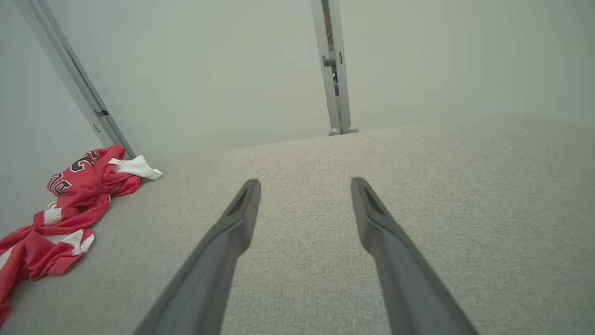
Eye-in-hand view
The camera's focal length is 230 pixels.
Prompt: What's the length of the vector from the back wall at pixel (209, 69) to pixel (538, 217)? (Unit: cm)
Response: About 95.0 centimetres apart.

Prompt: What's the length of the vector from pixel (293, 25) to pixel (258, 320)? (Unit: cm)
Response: About 80.3 centimetres apart.

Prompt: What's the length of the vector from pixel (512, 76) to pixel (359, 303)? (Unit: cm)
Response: About 88.8 centimetres apart.

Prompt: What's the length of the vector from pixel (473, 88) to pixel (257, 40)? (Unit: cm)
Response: About 73.4 centimetres apart.

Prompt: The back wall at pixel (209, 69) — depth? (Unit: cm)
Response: 85.2 centimetres, roughly.

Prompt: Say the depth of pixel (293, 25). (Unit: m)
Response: 0.742 metres, roughly.

